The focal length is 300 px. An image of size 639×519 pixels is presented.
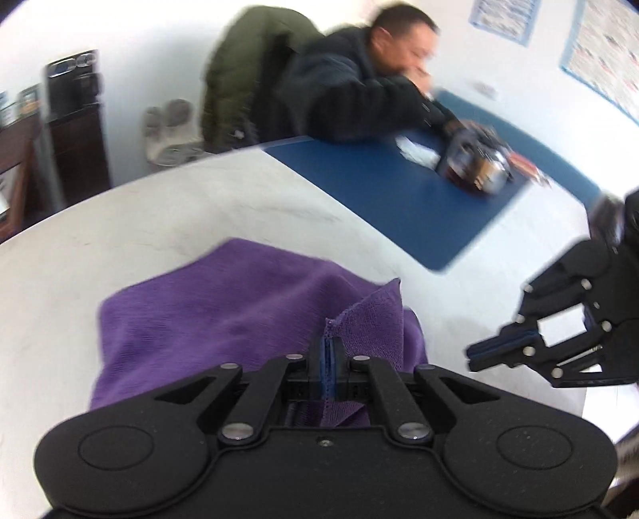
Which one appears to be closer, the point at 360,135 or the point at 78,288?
the point at 78,288

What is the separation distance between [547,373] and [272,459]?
164 millimetres

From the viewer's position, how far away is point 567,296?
0.145 m

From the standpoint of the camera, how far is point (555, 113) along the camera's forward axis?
72.06 inches

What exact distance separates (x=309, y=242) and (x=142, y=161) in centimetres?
179.4

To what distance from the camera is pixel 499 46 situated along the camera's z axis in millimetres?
1860

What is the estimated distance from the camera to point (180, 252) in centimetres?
32.5

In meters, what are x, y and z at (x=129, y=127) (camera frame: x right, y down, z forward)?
(-1.182, -0.893, 1.365)

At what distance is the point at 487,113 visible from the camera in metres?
2.299

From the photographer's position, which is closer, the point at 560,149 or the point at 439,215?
the point at 439,215

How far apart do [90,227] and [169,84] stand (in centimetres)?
164.3

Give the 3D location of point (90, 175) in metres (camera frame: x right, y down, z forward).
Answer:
(-1.261, -0.536, 1.177)

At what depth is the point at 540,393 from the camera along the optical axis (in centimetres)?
26.6

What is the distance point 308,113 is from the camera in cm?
59.6

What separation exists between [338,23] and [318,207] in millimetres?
2387

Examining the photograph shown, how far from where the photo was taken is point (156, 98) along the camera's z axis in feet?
4.513

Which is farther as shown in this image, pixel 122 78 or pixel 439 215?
pixel 122 78

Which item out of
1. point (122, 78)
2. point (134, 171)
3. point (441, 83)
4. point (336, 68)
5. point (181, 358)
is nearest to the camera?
point (181, 358)

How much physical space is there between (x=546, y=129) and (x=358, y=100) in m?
2.633

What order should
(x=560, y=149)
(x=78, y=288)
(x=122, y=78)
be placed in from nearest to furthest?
(x=78, y=288), (x=122, y=78), (x=560, y=149)

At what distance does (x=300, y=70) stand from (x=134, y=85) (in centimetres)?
133.2

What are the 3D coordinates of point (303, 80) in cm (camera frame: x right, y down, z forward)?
(-5.3, -47.7, 62.4)

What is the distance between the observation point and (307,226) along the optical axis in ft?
1.319
